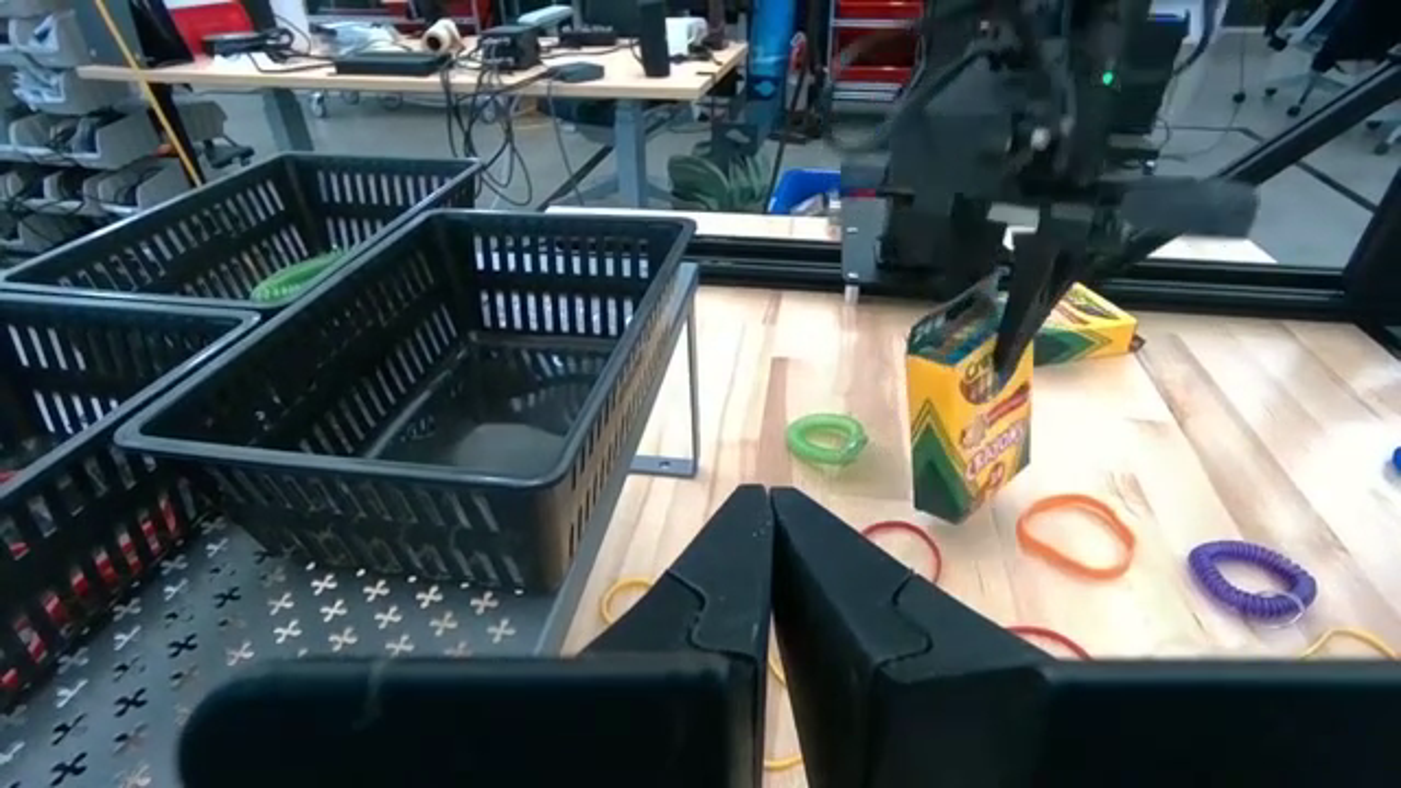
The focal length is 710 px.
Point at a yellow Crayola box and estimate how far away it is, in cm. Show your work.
Location: (970, 414)
Endpoints: (969, 307), (969, 513)
Span in pixels = 513 - 307 = 206 px
Actual span ≈ 10.7 cm
Distance = focal length * actual span / span in pixels = 710 * 10.7 / 206 = 36.9 cm
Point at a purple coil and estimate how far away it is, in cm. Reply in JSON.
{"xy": [1257, 605], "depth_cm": 34.3}
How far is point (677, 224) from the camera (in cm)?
26.8
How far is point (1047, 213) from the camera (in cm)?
30.2
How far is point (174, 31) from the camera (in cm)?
200.4
